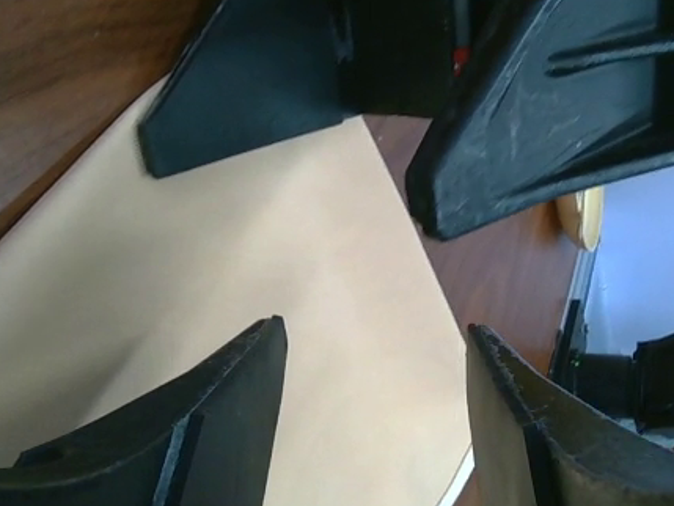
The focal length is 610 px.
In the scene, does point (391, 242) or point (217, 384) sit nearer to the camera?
point (217, 384)

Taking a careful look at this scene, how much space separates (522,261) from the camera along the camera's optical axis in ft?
1.614

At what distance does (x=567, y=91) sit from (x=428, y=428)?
242 millimetres

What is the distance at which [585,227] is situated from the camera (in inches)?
24.03

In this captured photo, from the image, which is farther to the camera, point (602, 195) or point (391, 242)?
point (602, 195)

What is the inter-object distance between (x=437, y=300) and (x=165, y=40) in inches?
8.00

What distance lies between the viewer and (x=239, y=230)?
0.636ft

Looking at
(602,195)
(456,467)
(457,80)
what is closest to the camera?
(457,80)

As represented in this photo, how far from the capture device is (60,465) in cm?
6.8

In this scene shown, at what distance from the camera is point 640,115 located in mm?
127

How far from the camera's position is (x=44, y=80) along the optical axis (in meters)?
0.141

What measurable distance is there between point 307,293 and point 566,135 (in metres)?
0.130

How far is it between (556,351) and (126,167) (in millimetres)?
540

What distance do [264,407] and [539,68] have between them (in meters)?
0.083

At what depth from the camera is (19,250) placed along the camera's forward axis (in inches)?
5.32

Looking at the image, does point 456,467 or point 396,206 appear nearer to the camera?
point 396,206

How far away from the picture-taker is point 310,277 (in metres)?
0.225

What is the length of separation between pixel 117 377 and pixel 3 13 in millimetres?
85

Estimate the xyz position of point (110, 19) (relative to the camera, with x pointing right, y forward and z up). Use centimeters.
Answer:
(-5.5, 15.5, 5.8)

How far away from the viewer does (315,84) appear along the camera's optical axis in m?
0.193

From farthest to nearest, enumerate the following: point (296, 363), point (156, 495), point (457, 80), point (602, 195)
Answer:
1. point (602, 195)
2. point (296, 363)
3. point (457, 80)
4. point (156, 495)

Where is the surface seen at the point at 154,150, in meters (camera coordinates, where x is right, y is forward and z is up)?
(-0.046, 0.160, 0.026)

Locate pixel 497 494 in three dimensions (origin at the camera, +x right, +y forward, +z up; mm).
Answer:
(26, 98, -39)
